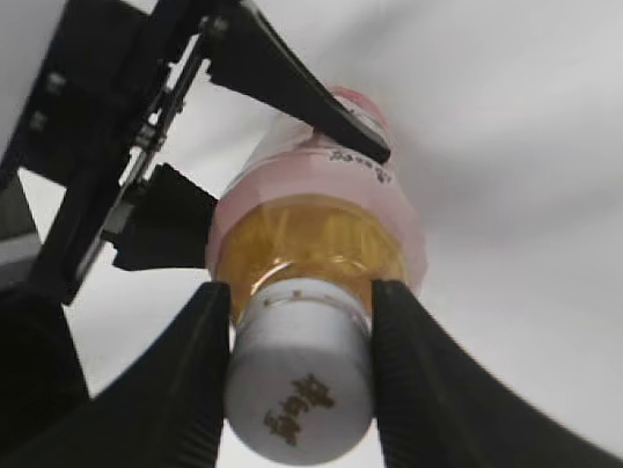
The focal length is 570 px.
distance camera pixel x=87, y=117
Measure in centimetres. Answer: Around 17.1 cm
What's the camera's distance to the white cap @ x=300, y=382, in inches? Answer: Around 4.1 in
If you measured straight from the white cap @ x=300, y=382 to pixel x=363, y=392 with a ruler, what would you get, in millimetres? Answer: Around 11 mm
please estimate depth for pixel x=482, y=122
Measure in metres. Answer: Around 0.316 m
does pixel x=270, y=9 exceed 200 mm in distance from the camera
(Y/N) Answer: Y
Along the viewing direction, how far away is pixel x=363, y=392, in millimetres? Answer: Around 105 mm
